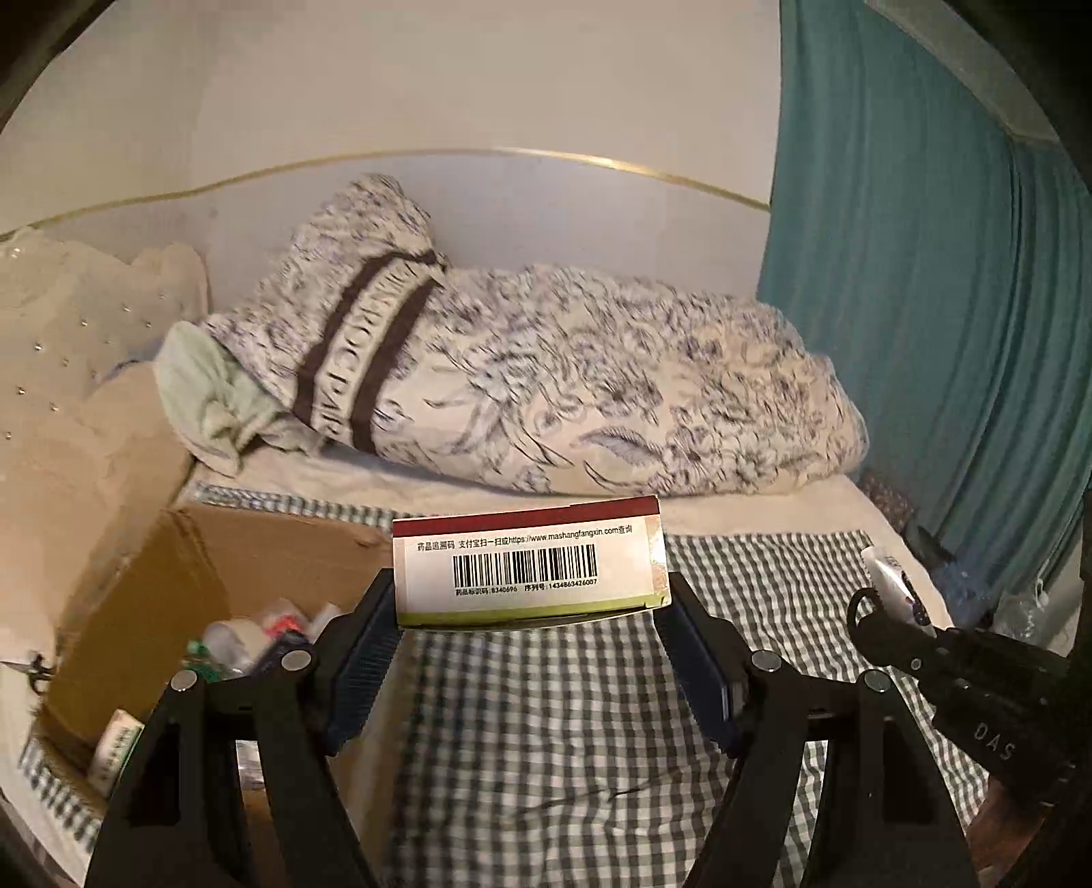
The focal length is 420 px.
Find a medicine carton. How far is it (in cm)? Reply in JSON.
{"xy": [529, 561], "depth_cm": 10.4}
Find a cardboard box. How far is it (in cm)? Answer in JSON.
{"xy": [205, 581], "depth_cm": 30.8}
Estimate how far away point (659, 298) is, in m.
0.770
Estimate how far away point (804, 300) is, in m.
1.146
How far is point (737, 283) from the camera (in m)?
1.120
